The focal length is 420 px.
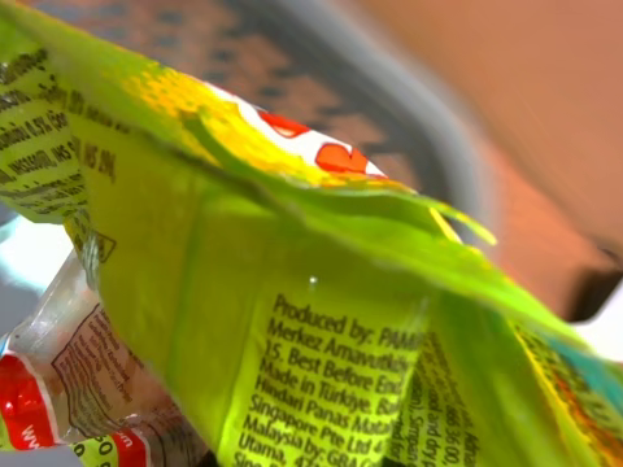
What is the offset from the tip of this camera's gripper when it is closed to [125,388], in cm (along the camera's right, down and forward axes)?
(-4.4, 0.4, 0.8)

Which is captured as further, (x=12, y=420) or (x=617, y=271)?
(x=617, y=271)

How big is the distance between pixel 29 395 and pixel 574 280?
0.73 metres

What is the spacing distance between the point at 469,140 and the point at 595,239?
0.939 ft

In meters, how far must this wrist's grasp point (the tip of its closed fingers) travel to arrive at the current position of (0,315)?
0.35

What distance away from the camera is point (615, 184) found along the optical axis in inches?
22.86

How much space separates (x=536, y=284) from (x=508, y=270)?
58 millimetres

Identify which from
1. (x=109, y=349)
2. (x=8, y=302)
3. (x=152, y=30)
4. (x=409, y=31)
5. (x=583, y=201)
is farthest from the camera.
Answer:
(x=583, y=201)

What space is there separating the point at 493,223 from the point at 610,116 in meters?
0.19

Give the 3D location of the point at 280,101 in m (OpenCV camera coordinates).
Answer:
(-0.036, -0.156, 0.499)

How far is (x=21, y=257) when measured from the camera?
1.131 ft

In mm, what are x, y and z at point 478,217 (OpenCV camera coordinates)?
(234, -23, 594)

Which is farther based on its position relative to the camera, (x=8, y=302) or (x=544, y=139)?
(x=544, y=139)

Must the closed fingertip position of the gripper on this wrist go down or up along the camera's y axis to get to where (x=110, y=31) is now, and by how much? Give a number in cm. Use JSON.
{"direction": "up", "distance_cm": 24.3}

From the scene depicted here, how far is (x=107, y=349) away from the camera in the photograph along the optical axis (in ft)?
0.34

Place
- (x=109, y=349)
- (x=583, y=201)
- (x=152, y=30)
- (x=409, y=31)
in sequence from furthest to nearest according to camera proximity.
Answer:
(x=583, y=201) > (x=409, y=31) > (x=152, y=30) > (x=109, y=349)

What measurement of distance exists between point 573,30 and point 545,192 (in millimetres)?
265

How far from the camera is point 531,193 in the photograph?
25.28 inches

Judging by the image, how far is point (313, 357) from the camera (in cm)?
5.6

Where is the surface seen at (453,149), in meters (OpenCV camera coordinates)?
(0.199, -0.117, 0.592)

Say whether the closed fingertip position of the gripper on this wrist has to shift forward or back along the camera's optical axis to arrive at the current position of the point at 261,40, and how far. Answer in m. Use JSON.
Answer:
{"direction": "forward", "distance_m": 0.405}

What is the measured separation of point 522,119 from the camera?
582 mm

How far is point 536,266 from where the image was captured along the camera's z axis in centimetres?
62.4

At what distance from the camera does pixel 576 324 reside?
1.948ft

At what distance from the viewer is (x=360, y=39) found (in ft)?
1.83

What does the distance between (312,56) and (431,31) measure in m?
0.17

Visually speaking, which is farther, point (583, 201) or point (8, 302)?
point (583, 201)
